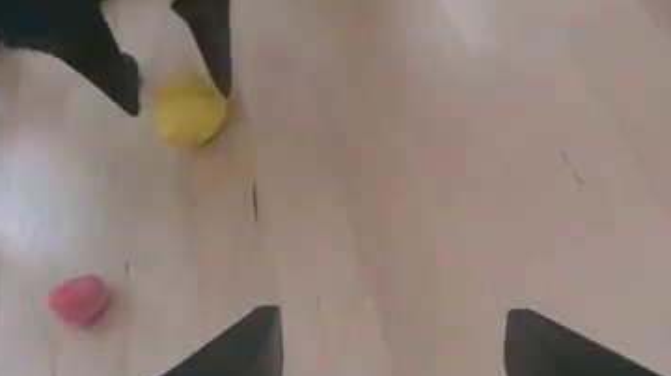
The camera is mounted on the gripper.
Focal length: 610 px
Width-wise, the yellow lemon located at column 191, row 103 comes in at 4.3 cm.
